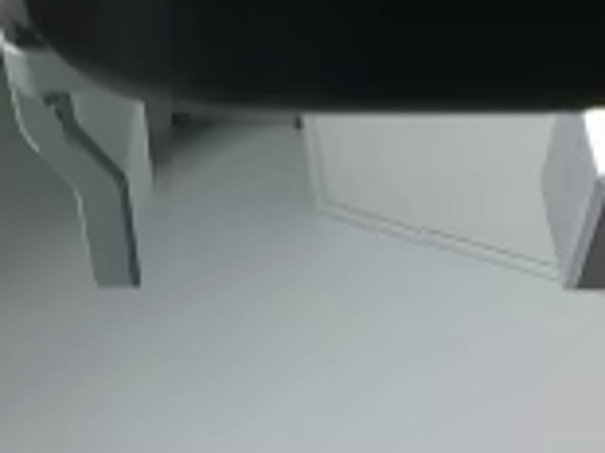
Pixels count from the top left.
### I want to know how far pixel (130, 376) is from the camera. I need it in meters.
1.65 m

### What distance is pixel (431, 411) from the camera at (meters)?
1.52 m

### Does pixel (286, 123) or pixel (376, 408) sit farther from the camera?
pixel (286, 123)

